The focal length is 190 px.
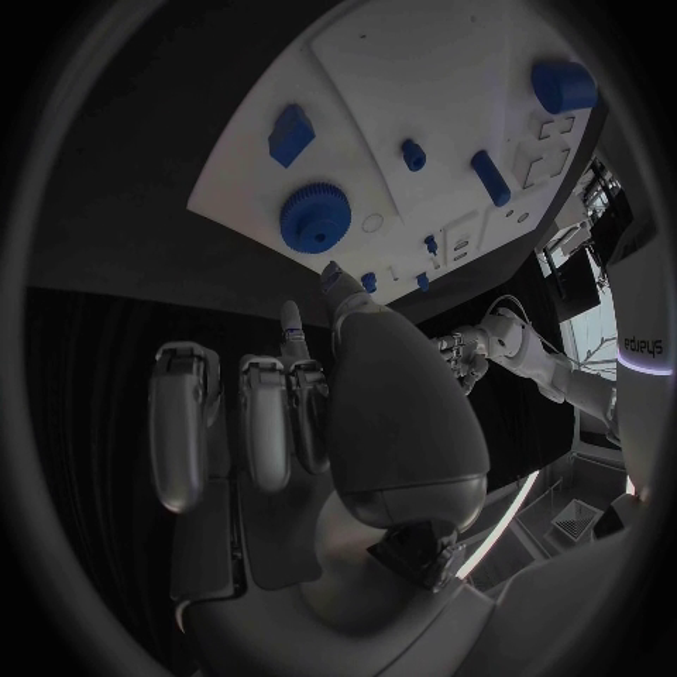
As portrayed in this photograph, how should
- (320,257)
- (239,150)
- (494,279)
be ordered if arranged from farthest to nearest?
(494,279) > (320,257) > (239,150)

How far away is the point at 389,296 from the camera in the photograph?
37.7 cm

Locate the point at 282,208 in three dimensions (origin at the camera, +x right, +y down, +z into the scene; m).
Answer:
(-0.039, -0.081, 0.129)

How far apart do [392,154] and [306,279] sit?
16.8 cm

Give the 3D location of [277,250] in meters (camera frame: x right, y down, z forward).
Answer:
(-0.055, -0.069, 0.172)

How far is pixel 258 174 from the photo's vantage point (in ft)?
0.329

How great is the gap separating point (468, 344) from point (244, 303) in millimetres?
448

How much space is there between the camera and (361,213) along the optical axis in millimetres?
159

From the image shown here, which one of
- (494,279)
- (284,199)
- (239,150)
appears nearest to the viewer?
(239,150)

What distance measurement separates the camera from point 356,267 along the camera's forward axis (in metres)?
0.240

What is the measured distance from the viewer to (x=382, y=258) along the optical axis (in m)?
0.239

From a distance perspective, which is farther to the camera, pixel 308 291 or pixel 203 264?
pixel 308 291

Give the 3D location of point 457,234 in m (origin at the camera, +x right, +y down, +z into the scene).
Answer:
(0.164, -0.110, 0.205)

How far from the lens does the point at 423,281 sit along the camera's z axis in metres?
0.308

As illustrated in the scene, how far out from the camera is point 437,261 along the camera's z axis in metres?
0.260

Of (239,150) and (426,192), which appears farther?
(426,192)

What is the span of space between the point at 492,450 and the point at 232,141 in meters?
1.521

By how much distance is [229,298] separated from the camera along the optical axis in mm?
223

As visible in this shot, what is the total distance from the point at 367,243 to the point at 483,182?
0.128 metres

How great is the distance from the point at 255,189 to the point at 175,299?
0.532ft

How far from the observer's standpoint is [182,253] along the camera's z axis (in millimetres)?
133

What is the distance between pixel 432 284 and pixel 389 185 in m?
0.315

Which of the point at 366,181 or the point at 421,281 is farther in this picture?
the point at 421,281
